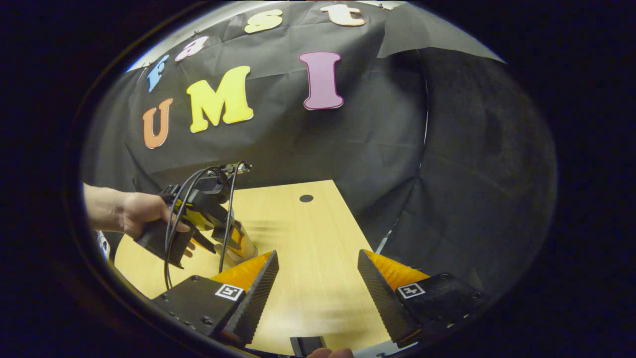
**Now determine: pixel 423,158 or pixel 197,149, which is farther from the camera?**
pixel 423,158

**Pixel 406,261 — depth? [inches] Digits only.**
32

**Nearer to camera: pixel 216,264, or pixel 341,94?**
pixel 216,264

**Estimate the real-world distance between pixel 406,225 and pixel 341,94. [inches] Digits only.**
34

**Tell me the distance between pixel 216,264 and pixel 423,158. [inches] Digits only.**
39

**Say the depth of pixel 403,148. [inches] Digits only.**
27

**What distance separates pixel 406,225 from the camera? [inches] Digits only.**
32

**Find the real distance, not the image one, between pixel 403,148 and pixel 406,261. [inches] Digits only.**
32

